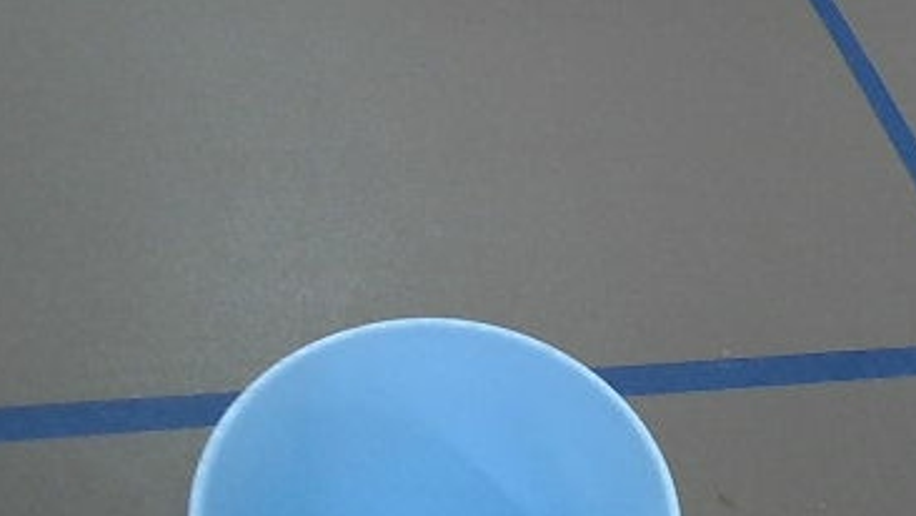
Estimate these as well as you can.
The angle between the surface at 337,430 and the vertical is 7°.
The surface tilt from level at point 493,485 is 83°.
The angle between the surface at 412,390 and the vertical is 7°.
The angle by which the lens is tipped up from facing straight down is 44°.
